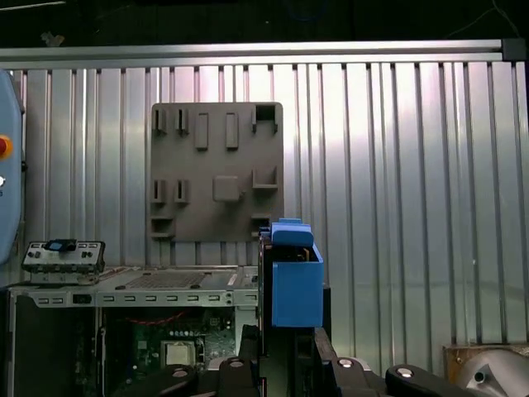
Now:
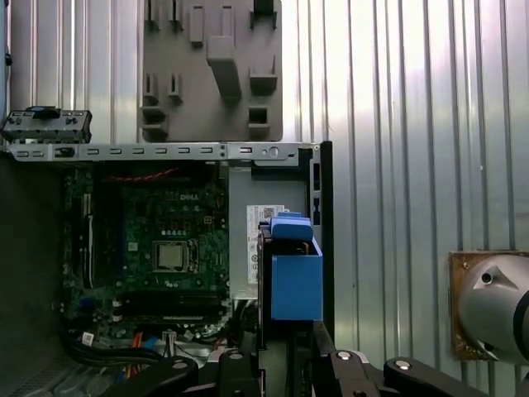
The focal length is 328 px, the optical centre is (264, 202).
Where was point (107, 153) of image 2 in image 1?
[121, 300]
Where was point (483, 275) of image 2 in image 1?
[476, 374]
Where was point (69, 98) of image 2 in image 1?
[80, 199]
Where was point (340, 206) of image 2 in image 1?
[338, 301]
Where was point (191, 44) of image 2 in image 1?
[196, 149]
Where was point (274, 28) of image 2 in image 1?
[275, 131]
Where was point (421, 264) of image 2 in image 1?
[417, 356]
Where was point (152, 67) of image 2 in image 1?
[159, 170]
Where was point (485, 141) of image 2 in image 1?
[477, 237]
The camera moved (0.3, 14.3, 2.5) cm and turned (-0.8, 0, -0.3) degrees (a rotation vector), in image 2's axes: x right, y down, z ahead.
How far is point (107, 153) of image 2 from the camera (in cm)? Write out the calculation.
In image 1: (121, 300)
Lens distortion: small
Corrected for the turn = (121, 300) rotated by (0.8, 0, 0.3) degrees = (121, 294)
Shift in y = 294 − 153 = 141 px
Pixels from centre = 294 − 202 = 92 px
Depth = (focal length × move down − pixels from centre × move ahead) / shift = (328 × 14.3 − 92 × 2.5) / 141 = (4690.4 − 230) / 141 = 4460.4 / 141 = 31.6 cm
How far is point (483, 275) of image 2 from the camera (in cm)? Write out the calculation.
In image 1: (476, 374)
Lens distortion: small
Corrected for the turn = (476, 374) rotated by (0.8, 0, 0.3) degrees = (474, 369)
Shift in y = 369 − 275 = 94 px
Pixels from centre = 369 − 202 = 167 px
Depth = (focal length × move down − pixels from centre × move ahead) / shift = (328 × 14.3 − 167 × 2.5) / 94 = (4690.4 − 417.5) / 94 = 4272.9 / 94 = 45.5 cm
